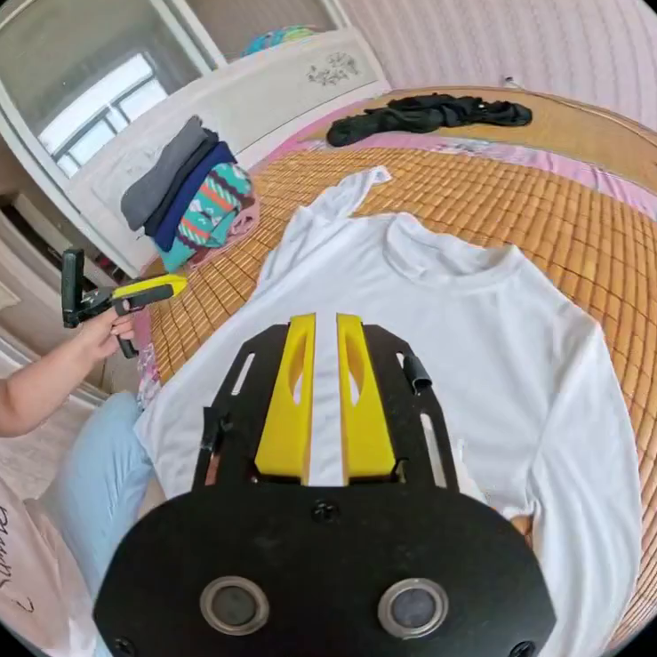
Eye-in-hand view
At what distance from the camera does pixel column 189, row 173 appear, in centimeters? Return JSON. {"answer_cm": 51.3}
At what distance from the camera does pixel column 407, row 372 appear, in centimeters? Return JSON. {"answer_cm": 8.5}
At what distance from the camera does pixel column 152, row 364 appear, in centimeters? Return JSON. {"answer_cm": 52.8}
At what distance from the camera does pixel column 388, row 397 appear, in centimeters? Return JSON. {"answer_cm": 7.7}
